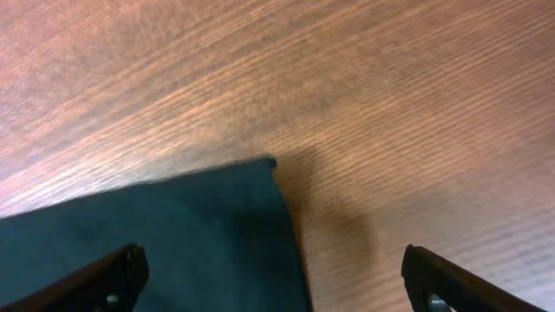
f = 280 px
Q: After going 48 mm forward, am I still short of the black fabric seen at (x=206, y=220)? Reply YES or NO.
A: NO.
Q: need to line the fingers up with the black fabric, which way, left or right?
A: Left.
